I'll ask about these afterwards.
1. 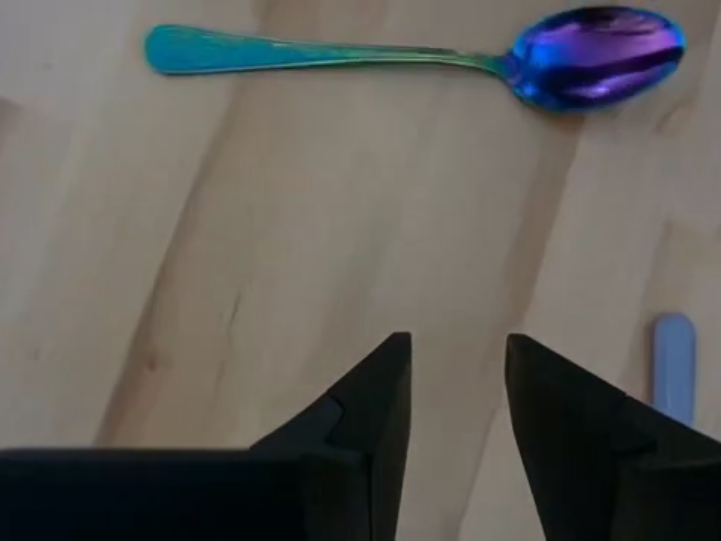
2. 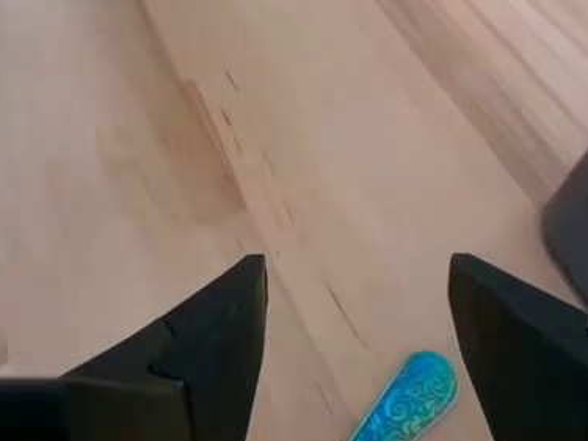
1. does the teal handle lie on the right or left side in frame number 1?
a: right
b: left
b: left
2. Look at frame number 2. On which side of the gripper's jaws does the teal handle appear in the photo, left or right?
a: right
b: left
a: right
